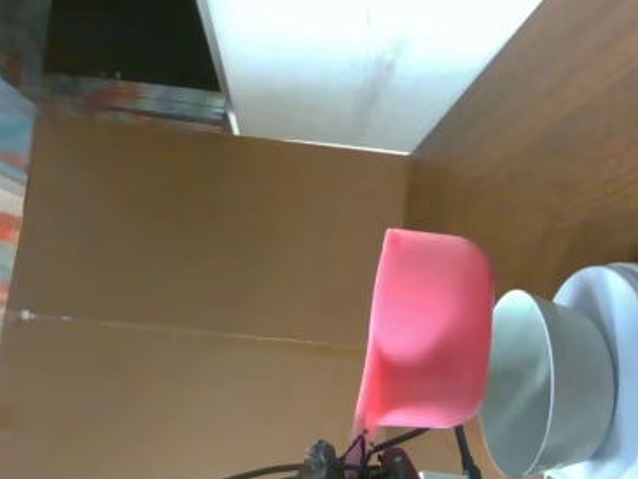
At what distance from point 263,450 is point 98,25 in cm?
93.9

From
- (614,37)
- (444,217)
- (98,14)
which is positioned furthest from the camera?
(98,14)

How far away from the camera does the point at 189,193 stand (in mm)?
1177

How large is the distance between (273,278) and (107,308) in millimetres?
324

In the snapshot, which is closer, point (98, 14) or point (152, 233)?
point (152, 233)

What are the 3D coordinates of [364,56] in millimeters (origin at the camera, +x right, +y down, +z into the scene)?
(64, -249, 786)

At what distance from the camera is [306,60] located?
0.827 m

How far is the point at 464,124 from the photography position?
2.712 feet

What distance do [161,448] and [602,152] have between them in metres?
0.968

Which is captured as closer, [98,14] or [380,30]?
[380,30]

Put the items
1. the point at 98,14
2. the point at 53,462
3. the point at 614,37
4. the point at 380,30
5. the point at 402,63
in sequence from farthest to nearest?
the point at 98,14 → the point at 53,462 → the point at 402,63 → the point at 380,30 → the point at 614,37

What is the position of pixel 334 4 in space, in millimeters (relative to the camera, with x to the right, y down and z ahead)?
(20, -271, 669)

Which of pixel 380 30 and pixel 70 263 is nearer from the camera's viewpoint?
pixel 380 30

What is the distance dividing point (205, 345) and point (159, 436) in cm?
19.1

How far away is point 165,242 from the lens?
115.9 centimetres

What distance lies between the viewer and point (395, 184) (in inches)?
47.13

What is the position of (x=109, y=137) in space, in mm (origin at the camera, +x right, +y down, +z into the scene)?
(-417, -203, 1187)

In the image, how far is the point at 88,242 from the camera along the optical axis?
1.154 meters

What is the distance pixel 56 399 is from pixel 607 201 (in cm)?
104.6

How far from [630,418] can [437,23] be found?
0.514 m

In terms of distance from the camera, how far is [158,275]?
3.765 ft

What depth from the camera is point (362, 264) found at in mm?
1168

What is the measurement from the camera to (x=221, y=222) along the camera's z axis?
1170mm
